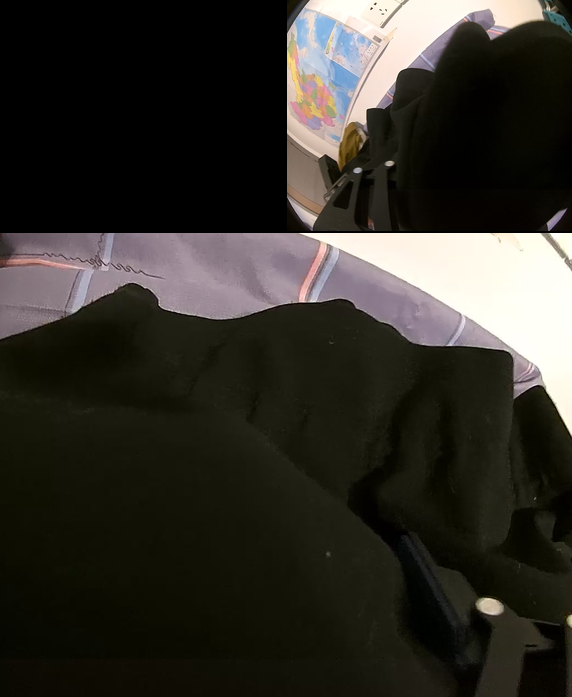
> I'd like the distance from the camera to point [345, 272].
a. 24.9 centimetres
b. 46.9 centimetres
a
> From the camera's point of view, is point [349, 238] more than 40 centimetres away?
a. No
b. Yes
a
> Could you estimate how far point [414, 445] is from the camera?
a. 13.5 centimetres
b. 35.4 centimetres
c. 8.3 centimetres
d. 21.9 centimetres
a
